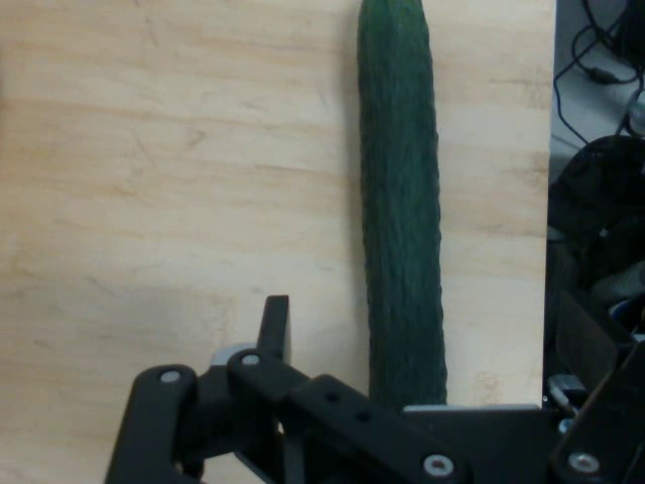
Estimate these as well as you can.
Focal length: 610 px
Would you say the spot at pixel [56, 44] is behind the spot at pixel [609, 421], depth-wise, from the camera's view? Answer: yes
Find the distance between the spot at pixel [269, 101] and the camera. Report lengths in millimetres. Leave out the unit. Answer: 337
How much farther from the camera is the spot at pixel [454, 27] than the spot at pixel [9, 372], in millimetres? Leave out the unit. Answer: 55
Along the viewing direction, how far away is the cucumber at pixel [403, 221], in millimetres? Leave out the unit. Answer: 289
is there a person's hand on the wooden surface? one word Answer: No
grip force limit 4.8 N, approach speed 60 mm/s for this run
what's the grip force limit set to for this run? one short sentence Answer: The grip force limit is 4.8 N.
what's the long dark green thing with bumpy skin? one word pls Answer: Cucumber
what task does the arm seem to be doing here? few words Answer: Picking up or handling a vegetable
